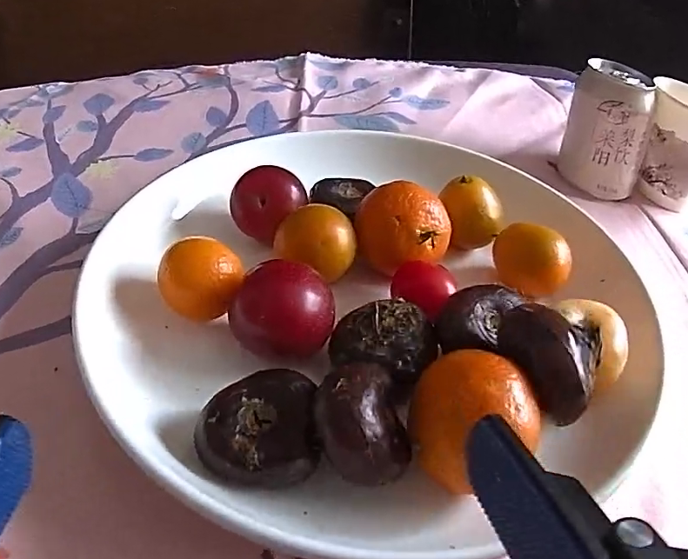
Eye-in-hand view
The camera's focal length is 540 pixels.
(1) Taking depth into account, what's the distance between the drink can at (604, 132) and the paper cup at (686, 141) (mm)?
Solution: 68 millimeters
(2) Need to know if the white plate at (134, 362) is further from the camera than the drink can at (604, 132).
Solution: no
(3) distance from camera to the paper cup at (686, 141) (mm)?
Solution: The paper cup at (686, 141) sits about 316 millimeters away.
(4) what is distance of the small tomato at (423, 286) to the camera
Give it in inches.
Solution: The small tomato at (423, 286) sits about 8.5 inches away.
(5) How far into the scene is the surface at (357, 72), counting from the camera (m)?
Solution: 0.484 meters or so.
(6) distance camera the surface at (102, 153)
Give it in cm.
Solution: 34.2 centimeters or so.
